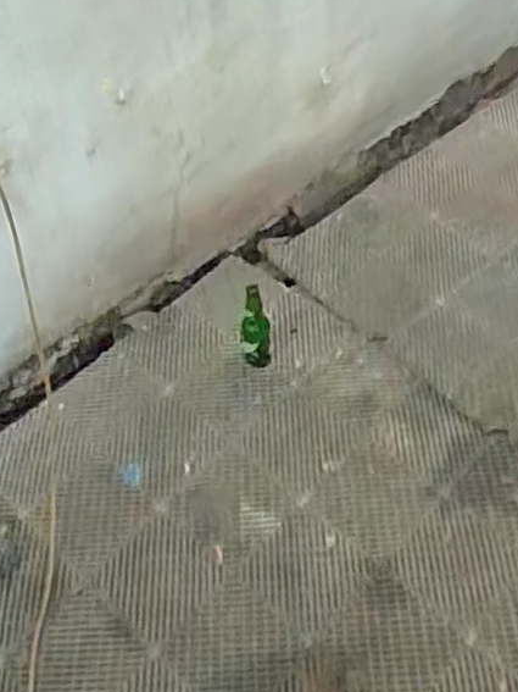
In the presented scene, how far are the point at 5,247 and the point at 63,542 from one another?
57.0 centimetres

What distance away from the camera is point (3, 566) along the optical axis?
1.552 meters

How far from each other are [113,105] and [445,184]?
0.988 meters

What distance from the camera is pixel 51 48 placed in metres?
1.429

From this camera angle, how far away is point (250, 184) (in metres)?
1.935

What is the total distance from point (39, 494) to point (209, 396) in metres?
0.400

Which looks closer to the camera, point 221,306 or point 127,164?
point 127,164

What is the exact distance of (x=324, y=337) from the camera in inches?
70.46

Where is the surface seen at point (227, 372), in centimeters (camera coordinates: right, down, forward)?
(-6.9, 5.8, 178.2)

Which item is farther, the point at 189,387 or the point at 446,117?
the point at 446,117

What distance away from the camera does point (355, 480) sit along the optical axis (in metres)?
1.620

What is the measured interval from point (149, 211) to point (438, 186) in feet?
2.733

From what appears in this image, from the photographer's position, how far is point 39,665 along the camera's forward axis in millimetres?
1462

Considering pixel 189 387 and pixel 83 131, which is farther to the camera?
pixel 189 387

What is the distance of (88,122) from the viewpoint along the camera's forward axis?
1.561 m

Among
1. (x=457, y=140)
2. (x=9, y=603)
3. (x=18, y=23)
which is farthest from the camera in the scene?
(x=457, y=140)

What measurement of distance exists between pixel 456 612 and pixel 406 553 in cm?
13.2

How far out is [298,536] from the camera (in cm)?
156.4

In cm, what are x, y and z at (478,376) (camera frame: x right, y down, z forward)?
(46.1, 6.3, 173.0)

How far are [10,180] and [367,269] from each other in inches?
33.78

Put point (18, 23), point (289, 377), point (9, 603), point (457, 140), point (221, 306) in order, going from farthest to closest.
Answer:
point (457, 140) → point (221, 306) → point (289, 377) → point (9, 603) → point (18, 23)

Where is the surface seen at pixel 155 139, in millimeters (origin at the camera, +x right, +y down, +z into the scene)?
(-211, -420, 1662)

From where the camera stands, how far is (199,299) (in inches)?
76.61
